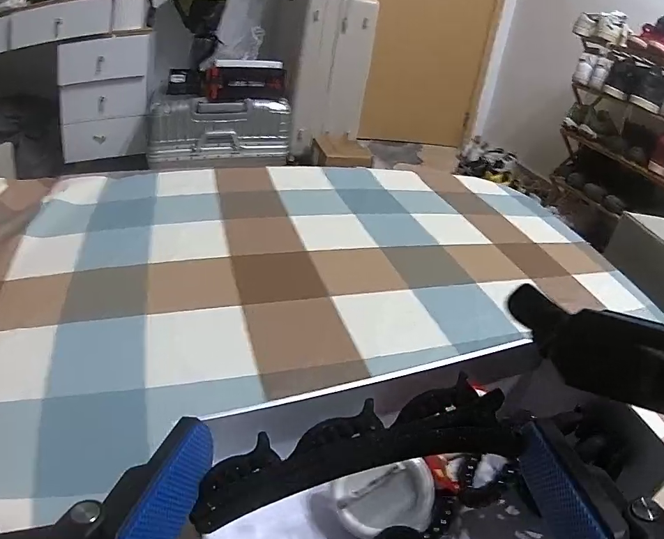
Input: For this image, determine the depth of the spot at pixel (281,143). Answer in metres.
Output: 1.40
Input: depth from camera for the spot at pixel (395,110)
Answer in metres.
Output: 2.22
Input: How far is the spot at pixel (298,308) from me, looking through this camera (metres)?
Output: 0.29
